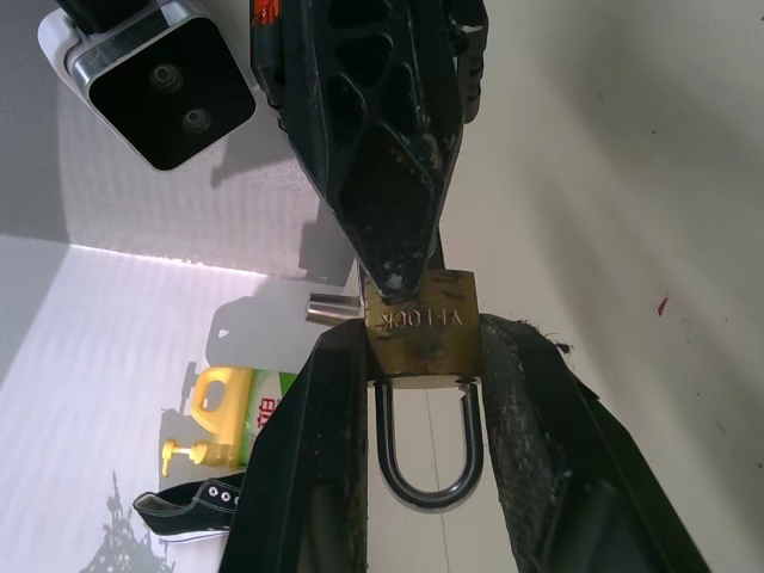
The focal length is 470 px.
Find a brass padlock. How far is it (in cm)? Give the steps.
Location: (427, 334)
Endpoints: (367, 327), (478, 322)
Apparent size = √((478 - 367)² + (327 - 322)²) = 111 px
Real size ≈ 2.2 cm
Distance from the camera = focal length × real size / apparent size = 470 × 2.2 / 111 = 9.3 cm
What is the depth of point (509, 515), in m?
0.077
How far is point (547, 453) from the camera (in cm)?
6.2
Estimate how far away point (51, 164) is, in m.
0.636
